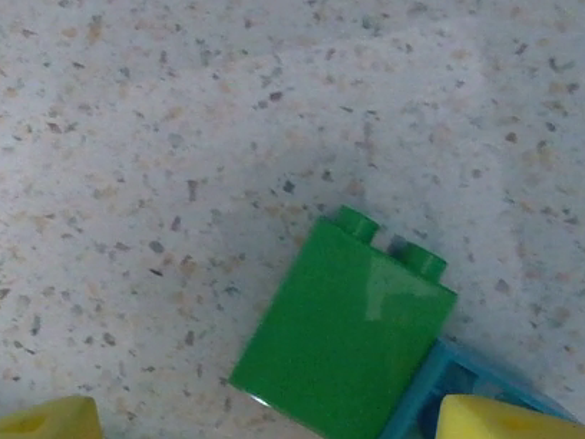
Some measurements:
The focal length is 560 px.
Input: Jaw opening for the green brick? Use centimetres. Answer in JSON.
Output: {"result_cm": 3.1}
Input: Could you estimate how far the green brick is from the camera? Use centimetres. Answer in JSON.
Output: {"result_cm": 11.1}
